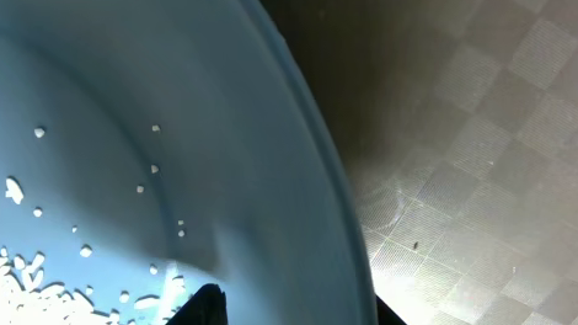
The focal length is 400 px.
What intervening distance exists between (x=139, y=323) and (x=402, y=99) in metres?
0.09

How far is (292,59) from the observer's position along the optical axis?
0.09m

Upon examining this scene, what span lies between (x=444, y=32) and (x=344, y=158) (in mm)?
36

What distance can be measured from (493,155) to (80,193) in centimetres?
10.2

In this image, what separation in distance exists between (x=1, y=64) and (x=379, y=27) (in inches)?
3.28

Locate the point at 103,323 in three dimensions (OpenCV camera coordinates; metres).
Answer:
(-0.051, 0.044, 0.107)

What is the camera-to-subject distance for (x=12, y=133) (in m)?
0.09

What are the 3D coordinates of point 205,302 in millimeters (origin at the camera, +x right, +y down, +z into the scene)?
(-17, 29, 81)

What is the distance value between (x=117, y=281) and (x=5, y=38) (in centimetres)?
6.3

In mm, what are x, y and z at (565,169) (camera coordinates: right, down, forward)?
(69, 2, 101)

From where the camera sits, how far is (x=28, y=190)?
94mm

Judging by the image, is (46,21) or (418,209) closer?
(46,21)

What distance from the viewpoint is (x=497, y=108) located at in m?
0.10

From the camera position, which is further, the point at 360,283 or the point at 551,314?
the point at 551,314

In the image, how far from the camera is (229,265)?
0.10 metres

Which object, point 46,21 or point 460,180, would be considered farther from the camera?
point 460,180

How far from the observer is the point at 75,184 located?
9.4 cm

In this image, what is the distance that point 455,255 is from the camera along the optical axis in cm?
10.8

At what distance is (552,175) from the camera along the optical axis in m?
0.10

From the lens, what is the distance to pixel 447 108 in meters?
0.10
